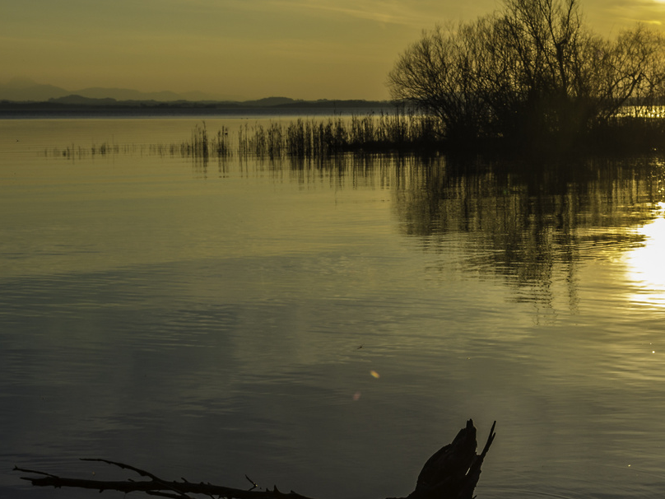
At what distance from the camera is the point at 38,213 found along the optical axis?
29028mm

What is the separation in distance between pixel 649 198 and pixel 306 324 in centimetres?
2098

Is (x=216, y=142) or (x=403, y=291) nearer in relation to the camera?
(x=403, y=291)

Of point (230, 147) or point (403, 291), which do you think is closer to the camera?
point (403, 291)

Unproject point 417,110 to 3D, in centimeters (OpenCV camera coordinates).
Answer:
(587, -955, 7214)

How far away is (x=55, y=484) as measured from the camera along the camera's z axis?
725 centimetres

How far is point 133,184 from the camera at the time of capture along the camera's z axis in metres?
39.8

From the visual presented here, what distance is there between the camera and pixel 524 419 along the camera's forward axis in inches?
355

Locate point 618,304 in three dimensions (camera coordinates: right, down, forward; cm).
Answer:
(392, 75, 1412)

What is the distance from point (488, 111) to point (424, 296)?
51788 mm

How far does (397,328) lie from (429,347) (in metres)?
1.21

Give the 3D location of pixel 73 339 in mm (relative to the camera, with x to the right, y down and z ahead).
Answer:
(-3072, 1079, 12994)

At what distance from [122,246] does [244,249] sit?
2.57m

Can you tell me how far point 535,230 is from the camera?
76.6 feet

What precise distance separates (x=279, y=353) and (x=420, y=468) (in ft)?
13.9

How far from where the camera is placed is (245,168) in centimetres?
5063

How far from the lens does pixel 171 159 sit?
5884 centimetres

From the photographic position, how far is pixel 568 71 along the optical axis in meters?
61.6

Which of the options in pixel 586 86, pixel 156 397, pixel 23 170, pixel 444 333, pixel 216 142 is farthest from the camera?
pixel 216 142

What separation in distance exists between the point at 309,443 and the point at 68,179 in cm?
3588

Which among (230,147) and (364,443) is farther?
(230,147)

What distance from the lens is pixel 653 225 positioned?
24.0 meters

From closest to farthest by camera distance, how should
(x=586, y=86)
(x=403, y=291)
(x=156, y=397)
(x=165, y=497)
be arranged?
(x=165, y=497) → (x=156, y=397) → (x=403, y=291) → (x=586, y=86)
